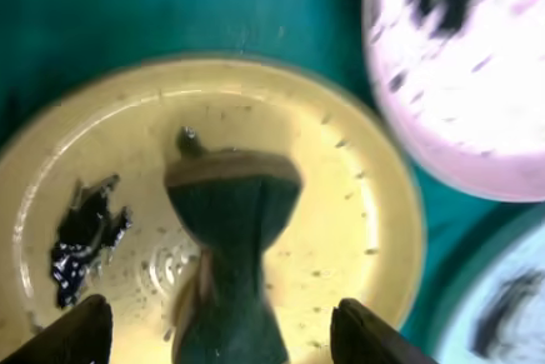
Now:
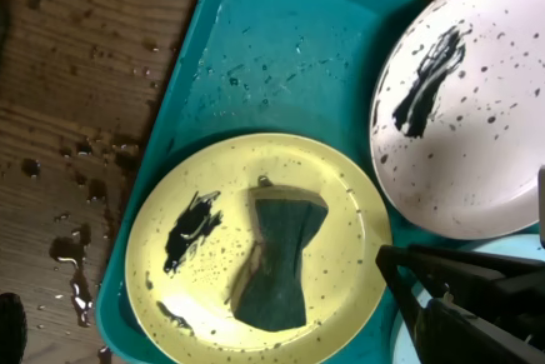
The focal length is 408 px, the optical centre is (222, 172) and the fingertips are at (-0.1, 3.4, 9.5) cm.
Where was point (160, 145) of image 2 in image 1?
out of view
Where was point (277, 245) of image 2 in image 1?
[220, 258]
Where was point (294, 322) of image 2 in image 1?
out of view
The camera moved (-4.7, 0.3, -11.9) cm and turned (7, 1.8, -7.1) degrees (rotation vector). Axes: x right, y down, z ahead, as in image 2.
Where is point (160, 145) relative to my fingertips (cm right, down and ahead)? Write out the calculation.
Match in image 1: out of view, so can't triangulate
Depth ~ 26.4 cm
Right of the camera = (x - centre x) * depth / focal length = (160 - 222) * 26.4 / 408 = -4.0 cm
Down from the camera = (y - centre y) * depth / focal length = (145 - 172) * 26.4 / 408 = -1.7 cm
From the fingertips = (right, down, depth) - fingertips = (-4.0, -1.7, 26.4) - (-0.1, 3.4, 9.5) = (-3.9, -5.1, 16.9) cm
Would the fingertips close on that exact spot? no
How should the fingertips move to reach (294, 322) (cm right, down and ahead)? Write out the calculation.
Match in image 1: out of view, so can't triangulate
Depth ~ 28.1 cm
Right of the camera = (x - centre x) * depth / focal length = (294 - 222) * 28.1 / 408 = 5.0 cm
Down from the camera = (y - centre y) * depth / focal length = (322 - 172) * 28.1 / 408 = 10.3 cm
From the fingertips = (right, down, depth) - fingertips = (5.0, 10.3, 28.1) - (-0.1, 3.4, 9.5) = (5.1, 6.9, 18.6) cm
Would the fingertips close on that exact spot? no
